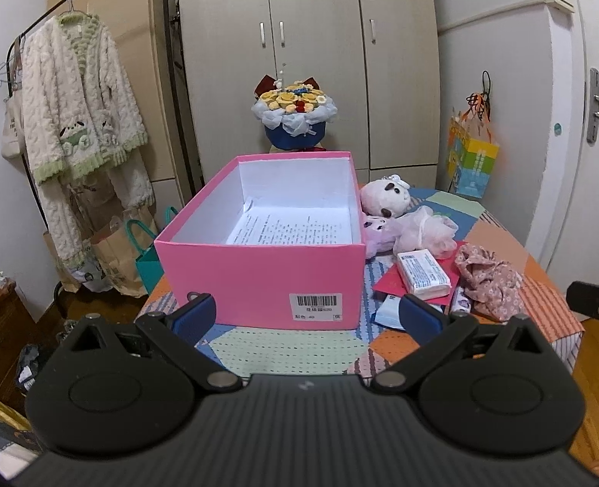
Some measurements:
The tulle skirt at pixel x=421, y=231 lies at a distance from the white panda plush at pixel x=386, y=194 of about 4.4 inches.
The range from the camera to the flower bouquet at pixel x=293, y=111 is 31.2 inches.
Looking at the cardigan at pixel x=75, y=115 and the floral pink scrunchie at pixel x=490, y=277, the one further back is the cardigan.
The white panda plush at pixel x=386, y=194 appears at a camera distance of 17.0 inches.
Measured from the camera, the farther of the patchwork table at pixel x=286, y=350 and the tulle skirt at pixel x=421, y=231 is the tulle skirt.
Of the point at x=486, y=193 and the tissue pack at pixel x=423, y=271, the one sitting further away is the point at x=486, y=193.
